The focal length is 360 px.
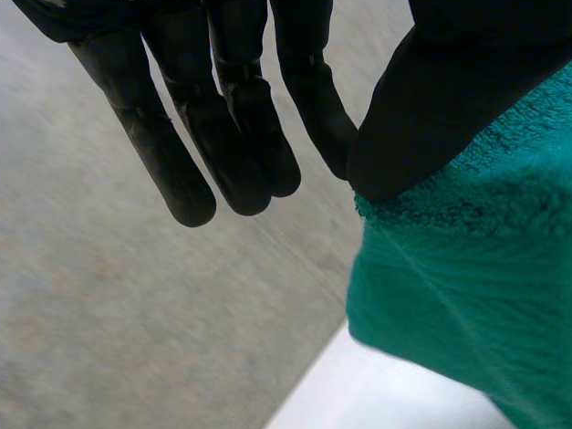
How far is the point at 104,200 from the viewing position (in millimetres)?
608

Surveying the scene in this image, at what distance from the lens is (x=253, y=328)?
0.661 meters

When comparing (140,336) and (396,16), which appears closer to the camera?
(140,336)

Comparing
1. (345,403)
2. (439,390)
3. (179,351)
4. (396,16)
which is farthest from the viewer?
(396,16)

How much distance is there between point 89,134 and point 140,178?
111 mm

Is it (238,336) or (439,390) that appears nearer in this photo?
(439,390)

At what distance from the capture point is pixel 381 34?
0.813m

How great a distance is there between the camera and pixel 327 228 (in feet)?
2.382

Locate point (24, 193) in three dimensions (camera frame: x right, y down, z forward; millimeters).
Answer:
(-421, -33, 572)

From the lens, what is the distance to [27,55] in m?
0.593

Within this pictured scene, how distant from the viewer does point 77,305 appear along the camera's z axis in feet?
1.900

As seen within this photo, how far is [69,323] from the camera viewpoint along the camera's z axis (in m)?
0.573

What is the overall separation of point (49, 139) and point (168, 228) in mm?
241

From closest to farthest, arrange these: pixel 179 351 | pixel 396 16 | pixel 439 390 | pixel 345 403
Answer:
pixel 439 390
pixel 345 403
pixel 179 351
pixel 396 16

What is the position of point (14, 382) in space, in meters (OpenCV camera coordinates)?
(-0.417, 0.258, 0.544)

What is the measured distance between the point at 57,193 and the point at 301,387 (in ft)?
1.781

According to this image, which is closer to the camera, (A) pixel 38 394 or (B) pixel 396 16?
(A) pixel 38 394

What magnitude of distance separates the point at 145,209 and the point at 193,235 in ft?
0.309

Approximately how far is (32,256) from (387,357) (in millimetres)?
576

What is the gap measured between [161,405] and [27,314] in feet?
0.856

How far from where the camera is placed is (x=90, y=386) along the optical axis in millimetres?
573

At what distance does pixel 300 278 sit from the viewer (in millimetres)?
698

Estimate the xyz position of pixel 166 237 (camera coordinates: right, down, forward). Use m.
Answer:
(-0.211, 0.041, 0.632)
